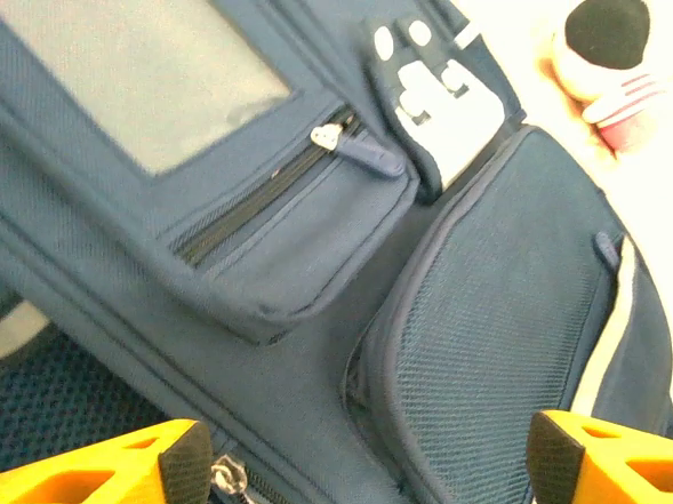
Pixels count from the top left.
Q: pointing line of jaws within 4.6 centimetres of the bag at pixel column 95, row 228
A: No.
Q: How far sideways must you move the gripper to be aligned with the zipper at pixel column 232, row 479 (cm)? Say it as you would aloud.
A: Left four centimetres.
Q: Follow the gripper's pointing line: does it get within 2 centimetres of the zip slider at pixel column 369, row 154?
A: No.
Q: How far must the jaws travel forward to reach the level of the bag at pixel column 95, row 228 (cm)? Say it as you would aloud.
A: Four centimetres.
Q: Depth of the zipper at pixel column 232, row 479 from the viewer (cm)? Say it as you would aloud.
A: Thirteen centimetres.
